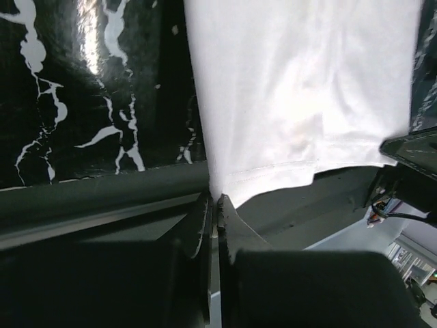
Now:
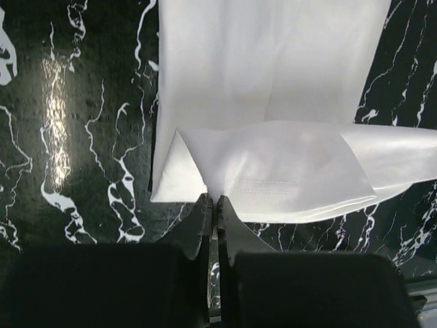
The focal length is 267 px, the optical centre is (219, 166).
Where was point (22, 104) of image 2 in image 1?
out of view
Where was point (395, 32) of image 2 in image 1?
out of view
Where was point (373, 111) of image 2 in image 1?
out of view
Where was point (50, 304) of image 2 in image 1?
on the gripper
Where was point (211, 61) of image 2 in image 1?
out of view
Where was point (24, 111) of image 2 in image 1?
out of view
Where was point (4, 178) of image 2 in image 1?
out of view
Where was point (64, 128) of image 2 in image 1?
out of view
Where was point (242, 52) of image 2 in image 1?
out of view
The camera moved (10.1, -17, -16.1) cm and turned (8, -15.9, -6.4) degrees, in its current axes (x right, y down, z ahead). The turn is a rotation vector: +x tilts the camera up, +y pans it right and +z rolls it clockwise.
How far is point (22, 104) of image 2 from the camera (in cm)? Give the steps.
In image 1: out of view, so can't triangulate
Depth ~ 20.2 cm
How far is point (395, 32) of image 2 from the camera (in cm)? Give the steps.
In image 1: out of view, so can't triangulate
Depth ~ 27.3 cm
